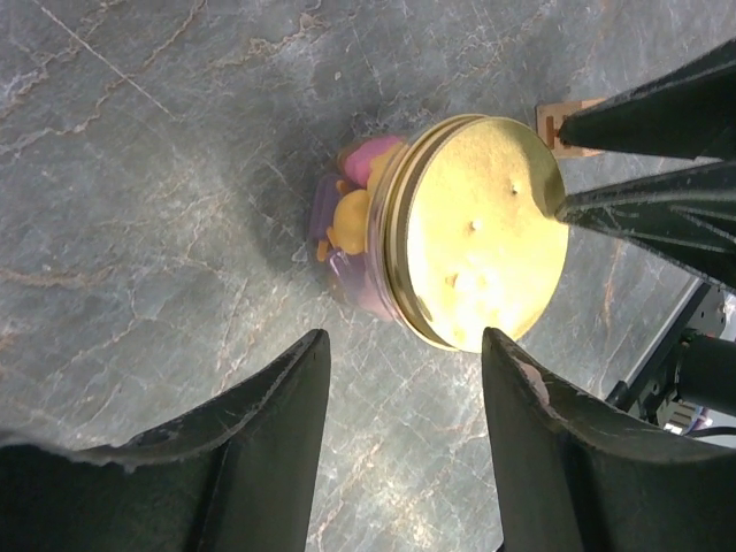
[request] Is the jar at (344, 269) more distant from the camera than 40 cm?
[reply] no
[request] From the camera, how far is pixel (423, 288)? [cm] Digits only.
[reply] 15.9
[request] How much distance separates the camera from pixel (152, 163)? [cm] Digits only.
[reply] 17.2
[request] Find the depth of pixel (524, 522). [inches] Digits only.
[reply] 3.6
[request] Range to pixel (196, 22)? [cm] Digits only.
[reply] 17.3
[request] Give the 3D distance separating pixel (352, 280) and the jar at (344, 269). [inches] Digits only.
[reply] 0.2
